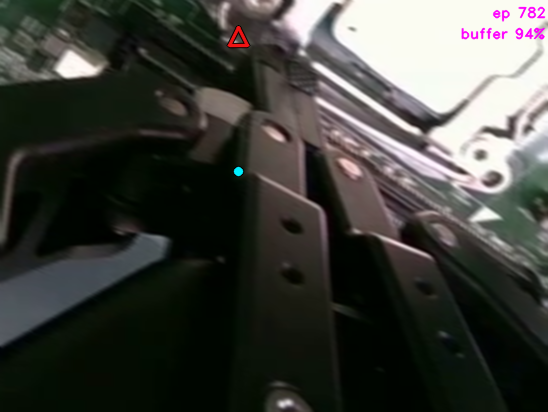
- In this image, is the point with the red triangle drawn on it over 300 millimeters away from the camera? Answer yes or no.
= No
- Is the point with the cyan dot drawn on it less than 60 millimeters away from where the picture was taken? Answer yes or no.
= No
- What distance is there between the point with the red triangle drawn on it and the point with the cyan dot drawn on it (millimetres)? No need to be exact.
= 59
